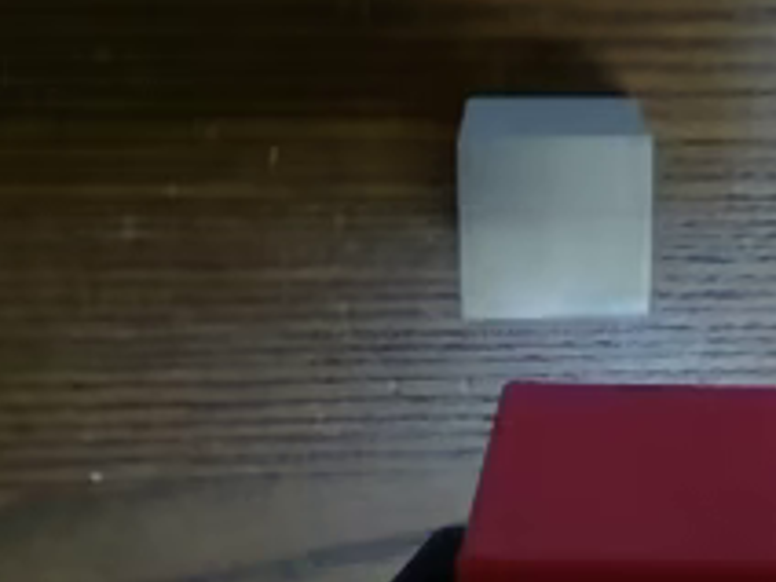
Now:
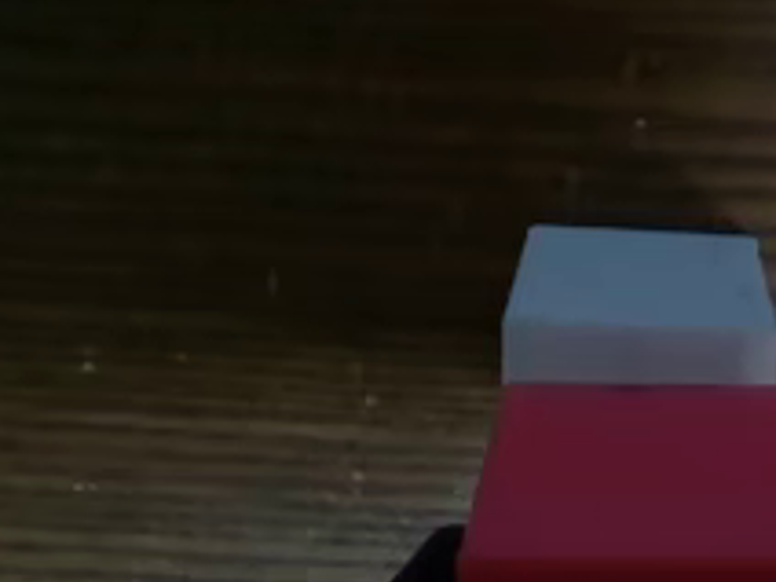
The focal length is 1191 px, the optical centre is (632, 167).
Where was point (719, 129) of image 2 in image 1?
[603, 19]
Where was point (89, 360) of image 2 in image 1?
[130, 227]
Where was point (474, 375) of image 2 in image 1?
[429, 219]
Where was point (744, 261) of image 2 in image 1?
[627, 111]
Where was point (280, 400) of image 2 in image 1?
[281, 250]
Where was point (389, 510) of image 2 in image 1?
[369, 332]
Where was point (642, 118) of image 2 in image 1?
[546, 14]
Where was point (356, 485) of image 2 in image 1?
[343, 314]
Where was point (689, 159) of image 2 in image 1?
[583, 42]
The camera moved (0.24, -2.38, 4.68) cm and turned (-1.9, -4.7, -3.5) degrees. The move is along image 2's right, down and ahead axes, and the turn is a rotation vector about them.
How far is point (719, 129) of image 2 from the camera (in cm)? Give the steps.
Same point in image 1: (603, 19)
Lens distortion: small
With the camera's turn undone = (603, 19) rotated by (1.9, 4.7, 3.5) degrees = (711, -20)
Parallax in y = -20 - 129 = -149 px
Pixels from centre = -20 - 167 = -187 px
Depth = (focal length * move down - pixels from centre * move ahead) / parallax = (1191 * (-2.38) - (-187) * 4.68) / (-149) = (-2834.58 - (-875.16)) / (-149) = -1959.42 / (-149) = 13.2 cm
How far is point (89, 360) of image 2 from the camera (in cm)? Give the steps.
Same point in image 1: (130, 227)
Lens distortion: small
With the camera's turn undone = (130, 227) rotated by (1.9, 4.7, 3.5) degrees = (240, 159)
Parallax in y = 159 - 360 = -201 px
Pixels from centre = 159 - 167 = -8 px
Depth = (focal length * move down - pixels from centre * move ahead) / parallax = (1191 * (-2.38) - (-8) * 4.68) / (-201) = (-2834.58 - (-37.44)) / (-201) = -2797.14 / (-201) = 13.9 cm
